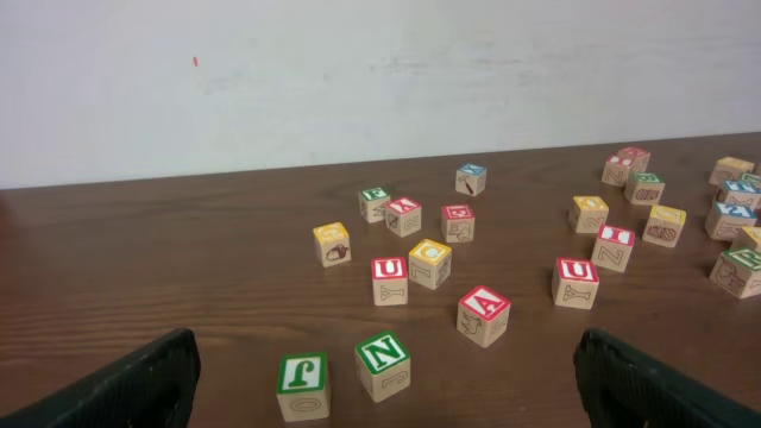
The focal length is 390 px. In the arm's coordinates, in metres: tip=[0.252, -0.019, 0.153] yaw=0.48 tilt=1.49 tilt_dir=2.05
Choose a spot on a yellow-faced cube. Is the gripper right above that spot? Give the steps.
Yellow-faced cube: at (587, 214)
Going straight down, the gripper lands: below the image
Gap right in the image: about 0.215 m
Gap up in the image: about 0.288 m
Image right, in the arm's axes = (cos(yaw), sin(yaw)) = (cos(0.48), sin(0.48)) = (0.887, 0.462)
Image up, in the arm's axes = (-sin(yaw), cos(yaw)) = (-0.462, 0.887)
Move = gap right * image right + gap up * image up = 0.215 * (0.887, 0.462) + 0.288 * (-0.462, 0.887) = (0.058, 0.355) m
Goal = tip + move = (0.252, -0.019) + (0.058, 0.355) = (0.310, 0.336) m
Distance to move = sqrt(0.058^2 + 0.355^2) = 0.360 m
Lined up (within 0.02 m)? 0.360 >= 0.02, so no
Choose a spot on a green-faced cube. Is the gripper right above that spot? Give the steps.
Green-faced cube: at (382, 356)
Going straight down, the gripper lands: below the image
Gap right in the image: about -0.003 m
Gap up in the image: about 0.111 m
Image right, in the arm's axes = (cos(yaw), sin(yaw)) = (cos(0.48), sin(0.48)) = (0.887, 0.462)
Image up, in the arm's axes = (-sin(yaw), cos(yaw)) = (-0.462, 0.887)
Move = gap right * image right + gap up * image up = -0.003 * (0.887, 0.462) + 0.111 * (-0.462, 0.887) = (-0.054, 0.097) m
Goal = tip + move = (0.252, -0.019) + (-0.054, 0.097) = (0.198, 0.078) m
Distance to move = sqrt((-0.054)^2 + 0.097^2) = 0.111 m
Lined up (within 0.02 m)? 0.111 >= 0.02, so no
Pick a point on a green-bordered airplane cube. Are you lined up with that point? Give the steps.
Green-bordered airplane cube: at (735, 274)
Going straight down, the gripper lands: below the image
Gap right in the image: about 0.300 m
Gap up in the image: about 0.192 m
Image right, in the arm's axes = (cos(yaw), sin(yaw)) = (cos(0.48), sin(0.48)) = (0.887, 0.462)
Image up, in the arm's axes = (-sin(yaw), cos(yaw)) = (-0.462, 0.887)
Move = gap right * image right + gap up * image up = 0.300 * (0.887, 0.462) + 0.192 * (-0.462, 0.887) = (0.177, 0.309) m
Goal = tip + move = (0.252, -0.019) + (0.177, 0.309) = (0.429, 0.290) m
Distance to move = sqrt(0.177^2 + 0.309^2) = 0.356 m
Lined up (within 0.02 m)? 0.356 >= 0.02, so no
